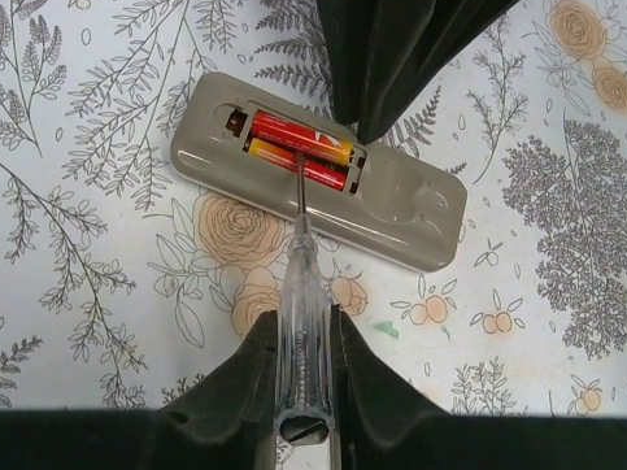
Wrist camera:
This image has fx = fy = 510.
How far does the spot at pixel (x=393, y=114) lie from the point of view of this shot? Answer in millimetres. It's about 222 mm away.
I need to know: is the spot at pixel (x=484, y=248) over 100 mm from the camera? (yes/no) Yes.
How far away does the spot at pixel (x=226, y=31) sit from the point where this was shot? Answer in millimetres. 244 mm or so.
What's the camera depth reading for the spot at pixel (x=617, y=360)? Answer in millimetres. That's 259 mm.
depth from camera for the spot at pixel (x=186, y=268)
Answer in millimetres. Close to 213 mm.
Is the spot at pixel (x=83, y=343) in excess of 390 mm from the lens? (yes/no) No.
